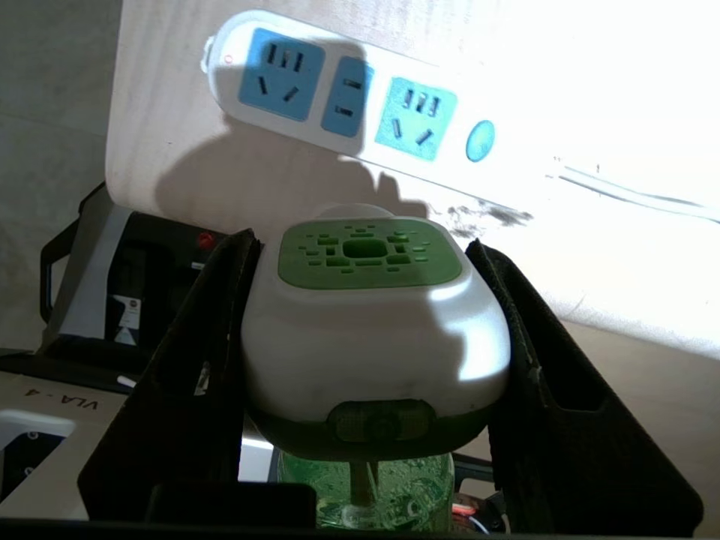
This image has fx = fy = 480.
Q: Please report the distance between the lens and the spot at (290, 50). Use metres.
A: 0.246 metres or so.
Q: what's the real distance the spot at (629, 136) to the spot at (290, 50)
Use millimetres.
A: Somewhere around 185 millimetres.
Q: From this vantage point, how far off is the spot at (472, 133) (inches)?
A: Its depth is about 10.3 inches.
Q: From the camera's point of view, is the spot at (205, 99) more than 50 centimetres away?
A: no
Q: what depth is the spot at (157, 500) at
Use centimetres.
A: About 5.7 centimetres.
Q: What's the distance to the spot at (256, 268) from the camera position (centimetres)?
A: Close to 9.8 centimetres.
